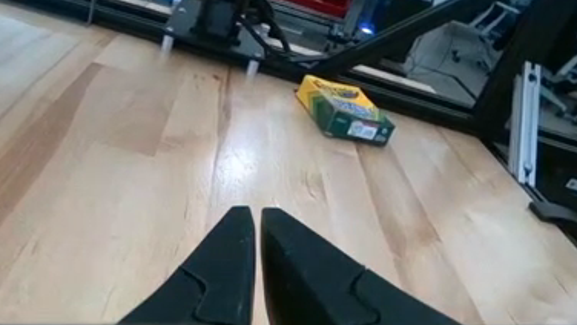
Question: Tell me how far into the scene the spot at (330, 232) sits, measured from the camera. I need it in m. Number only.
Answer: 0.363

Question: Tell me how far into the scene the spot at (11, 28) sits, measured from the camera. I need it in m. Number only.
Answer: 0.479

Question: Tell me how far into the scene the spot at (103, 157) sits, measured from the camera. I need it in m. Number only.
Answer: 0.341

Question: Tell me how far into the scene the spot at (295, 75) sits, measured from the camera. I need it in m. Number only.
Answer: 0.624

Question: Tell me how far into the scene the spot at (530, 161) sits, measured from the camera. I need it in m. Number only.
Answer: 0.598

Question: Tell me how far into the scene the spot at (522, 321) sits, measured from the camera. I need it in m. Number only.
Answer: 0.352

